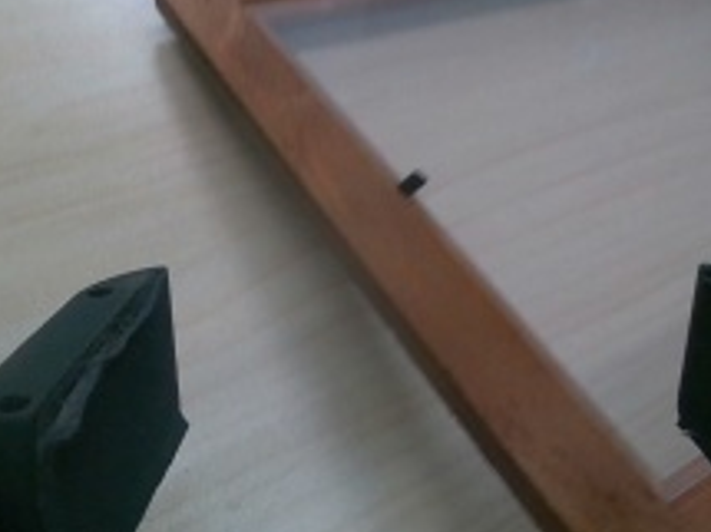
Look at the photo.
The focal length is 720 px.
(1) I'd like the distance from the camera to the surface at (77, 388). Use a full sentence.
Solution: The z-distance from the camera to the surface at (77, 388) is 6.3 cm.
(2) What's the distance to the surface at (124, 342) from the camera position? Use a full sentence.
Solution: The distance between the camera and the surface at (124, 342) comes out to 7.1 cm.
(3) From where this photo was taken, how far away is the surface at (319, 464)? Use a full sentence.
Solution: Relative to the camera, the surface at (319, 464) sits at a depth of 15.2 cm.
